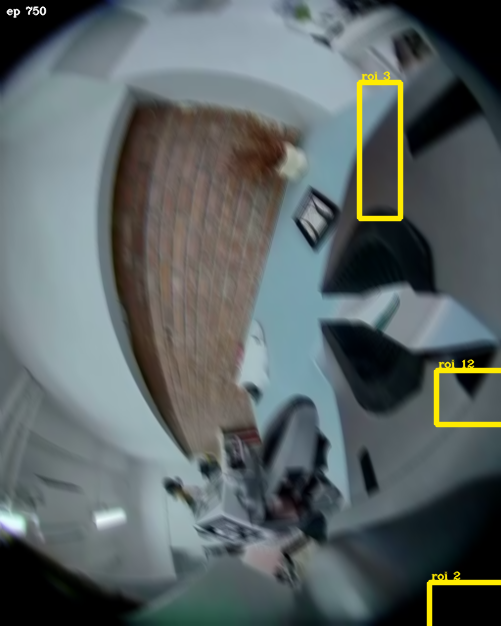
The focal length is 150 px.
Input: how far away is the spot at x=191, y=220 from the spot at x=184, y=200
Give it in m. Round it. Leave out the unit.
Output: 0.08
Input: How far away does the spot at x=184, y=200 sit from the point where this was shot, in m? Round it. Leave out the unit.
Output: 0.47
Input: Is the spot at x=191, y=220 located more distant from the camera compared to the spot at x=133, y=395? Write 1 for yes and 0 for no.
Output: 0
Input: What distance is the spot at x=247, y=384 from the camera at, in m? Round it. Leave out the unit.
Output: 0.61
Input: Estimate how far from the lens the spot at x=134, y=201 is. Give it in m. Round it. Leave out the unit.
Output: 0.41
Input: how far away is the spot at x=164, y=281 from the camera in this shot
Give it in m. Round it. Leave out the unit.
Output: 0.61
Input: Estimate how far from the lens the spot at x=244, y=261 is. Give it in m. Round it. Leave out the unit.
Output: 0.65
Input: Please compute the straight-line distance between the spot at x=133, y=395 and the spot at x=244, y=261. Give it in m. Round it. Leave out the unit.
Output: 1.15
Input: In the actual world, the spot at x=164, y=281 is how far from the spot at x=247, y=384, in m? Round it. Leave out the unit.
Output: 0.60
